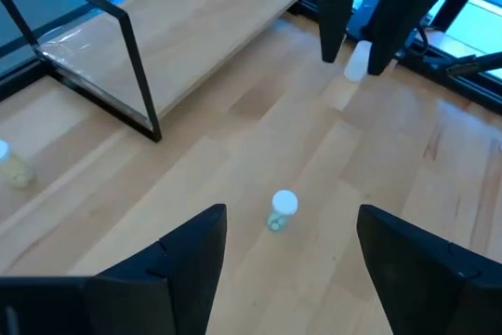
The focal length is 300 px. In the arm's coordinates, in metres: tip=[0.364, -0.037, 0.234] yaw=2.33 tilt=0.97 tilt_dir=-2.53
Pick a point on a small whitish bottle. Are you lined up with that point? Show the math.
Small whitish bottle: at (284, 201)
Spot straight below the gripper: (226, 321)
Error right in the picture ≈ 0.046 m
Error up in the picture ≈ 0.105 m
Picture right, in the arm's axes = (cos(yaw), sin(yaw)) = (cos(2.33), sin(2.33)) = (-0.688, 0.725)
Picture up, in the arm's axes = (-sin(yaw), cos(yaw)) = (-0.725, -0.688)
Move = error right × picture right + error up × picture up = 0.046 × (-0.688, 0.725) + 0.105 × (-0.725, -0.688) = (-0.108, -0.039) m
Goal = tip + move = (0.364, -0.037) + (-0.108, -0.039) = (0.256, -0.076) m
Length of the move = √((-0.108)² + (-0.039)²) = 0.115 m
Lined up (within 0.02 m)? 0.115 ≥ 0.02, so no
